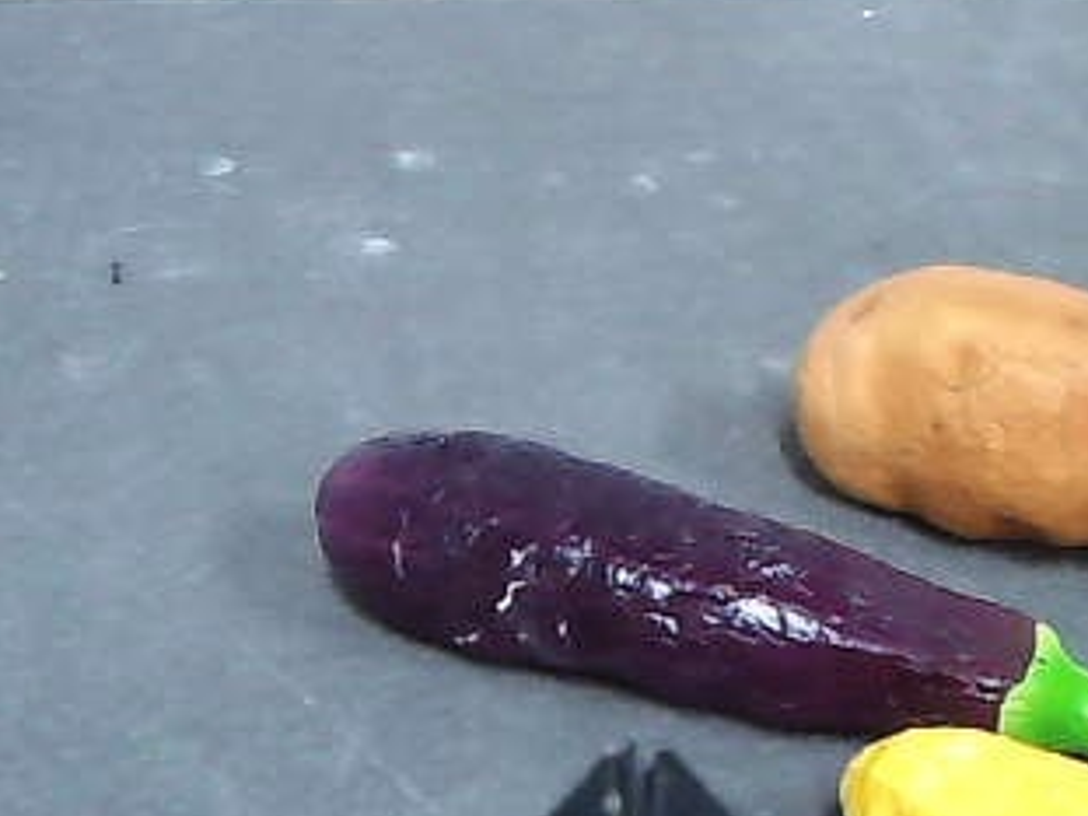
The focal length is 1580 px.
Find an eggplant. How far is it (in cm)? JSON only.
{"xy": [516, 551], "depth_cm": 30.8}
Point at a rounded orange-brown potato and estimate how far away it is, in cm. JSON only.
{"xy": [981, 400], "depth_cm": 34.2}
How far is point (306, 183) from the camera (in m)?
0.530
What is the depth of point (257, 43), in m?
0.646
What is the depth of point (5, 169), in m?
0.528
